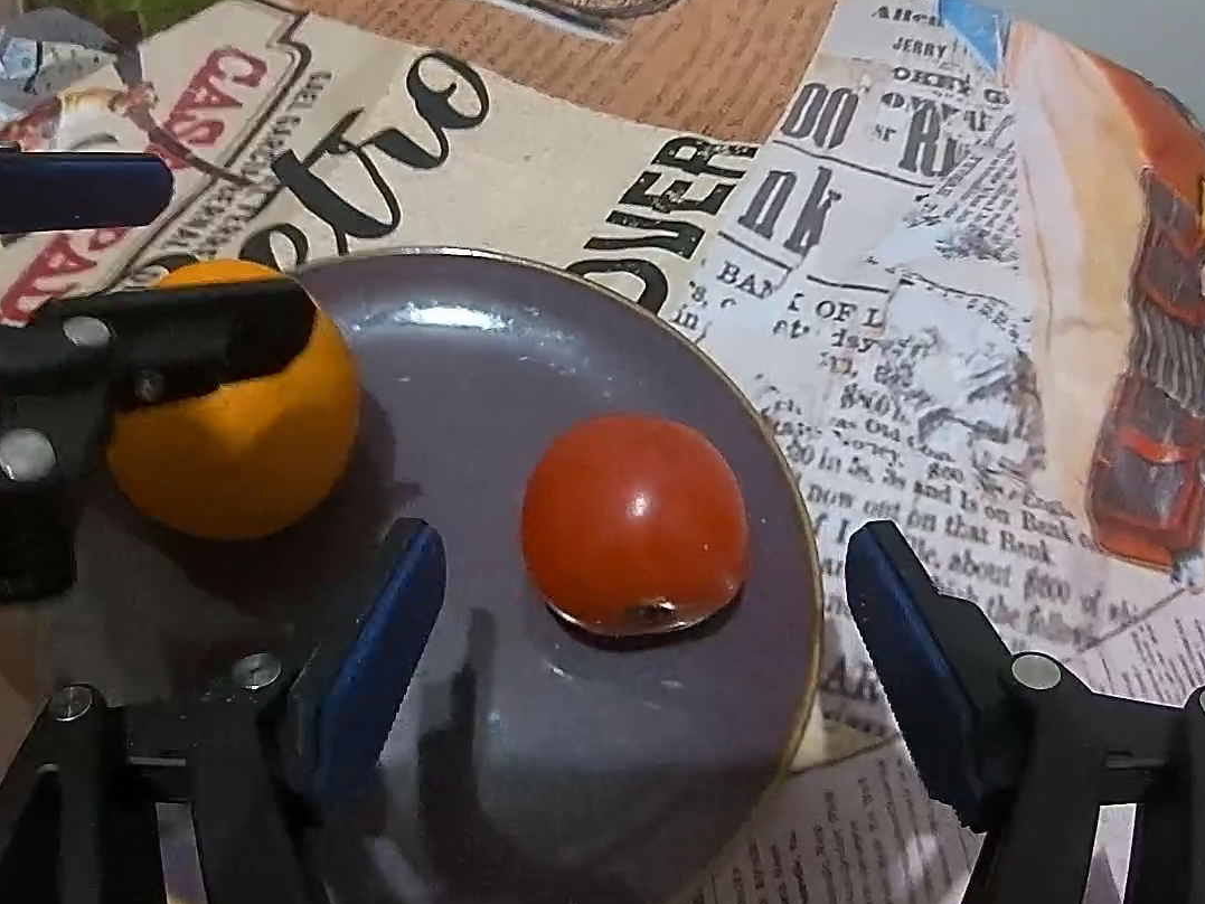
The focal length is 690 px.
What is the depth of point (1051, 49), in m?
0.33
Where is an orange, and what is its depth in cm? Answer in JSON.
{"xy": [235, 461], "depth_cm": 12.2}
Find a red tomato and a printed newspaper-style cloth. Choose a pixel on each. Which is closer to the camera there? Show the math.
Red tomato: pixel (633, 527), depth ≈ 12.9 cm
Printed newspaper-style cloth: pixel (975, 280), depth ≈ 23.4 cm
Compare the depths: 12.9 < 23.4
Closer: red tomato
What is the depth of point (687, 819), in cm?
11.6
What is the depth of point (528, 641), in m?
0.15
